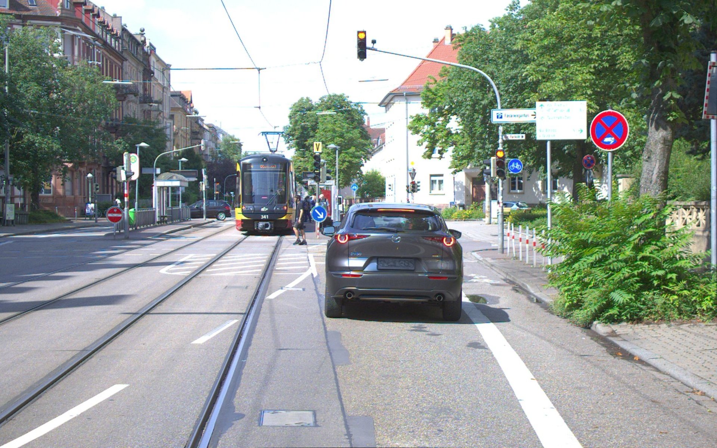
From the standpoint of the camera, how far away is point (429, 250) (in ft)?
52.5

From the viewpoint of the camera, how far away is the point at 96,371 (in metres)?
11.3

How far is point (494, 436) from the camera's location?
856 cm

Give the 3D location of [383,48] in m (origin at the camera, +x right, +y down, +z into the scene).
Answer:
(0.80, -4.97, 37.52)

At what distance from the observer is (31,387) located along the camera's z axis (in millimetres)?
10412

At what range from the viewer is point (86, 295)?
20070 millimetres

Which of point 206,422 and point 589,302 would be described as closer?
point 206,422

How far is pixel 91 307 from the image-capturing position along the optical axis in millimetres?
18105

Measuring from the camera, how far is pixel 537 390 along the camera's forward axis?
423 inches

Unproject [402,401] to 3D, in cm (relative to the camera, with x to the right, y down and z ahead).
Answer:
(36, 141, 994)

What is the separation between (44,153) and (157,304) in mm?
59978

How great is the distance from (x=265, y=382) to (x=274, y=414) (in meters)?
1.44

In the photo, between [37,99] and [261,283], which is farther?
[37,99]

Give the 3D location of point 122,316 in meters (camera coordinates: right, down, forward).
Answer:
(-3.05, 1.26, 16.68)

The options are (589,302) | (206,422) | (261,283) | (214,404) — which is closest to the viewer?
(206,422)

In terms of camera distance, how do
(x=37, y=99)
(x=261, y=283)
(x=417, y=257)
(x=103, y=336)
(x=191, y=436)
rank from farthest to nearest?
1. (x=37, y=99)
2. (x=261, y=283)
3. (x=417, y=257)
4. (x=103, y=336)
5. (x=191, y=436)

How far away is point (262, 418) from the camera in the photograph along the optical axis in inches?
359

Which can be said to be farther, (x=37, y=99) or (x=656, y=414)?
(x=37, y=99)

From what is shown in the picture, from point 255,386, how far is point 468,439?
2.61 meters

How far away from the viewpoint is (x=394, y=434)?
28.0 ft

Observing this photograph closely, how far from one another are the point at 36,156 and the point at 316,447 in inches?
2812

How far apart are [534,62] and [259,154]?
12.7 metres

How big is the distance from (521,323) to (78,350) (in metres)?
6.49
